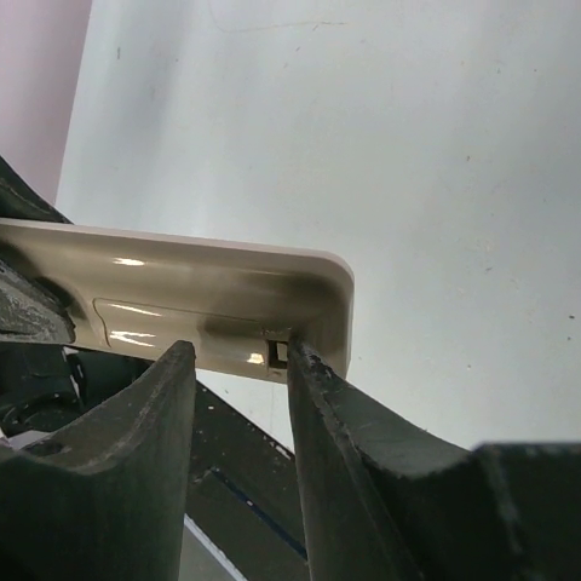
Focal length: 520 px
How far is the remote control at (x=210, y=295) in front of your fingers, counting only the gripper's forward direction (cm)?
1.4 cm.
